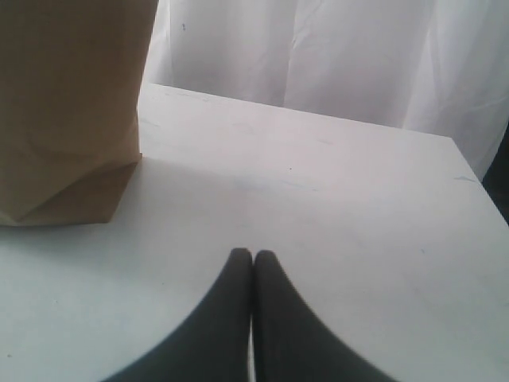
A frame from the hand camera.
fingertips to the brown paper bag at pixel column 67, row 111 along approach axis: 21 centimetres
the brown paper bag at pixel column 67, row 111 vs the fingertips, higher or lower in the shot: Higher
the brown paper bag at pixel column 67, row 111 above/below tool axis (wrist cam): Up by 1 centimetre
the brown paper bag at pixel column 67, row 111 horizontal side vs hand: Left
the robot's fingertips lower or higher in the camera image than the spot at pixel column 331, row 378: Higher
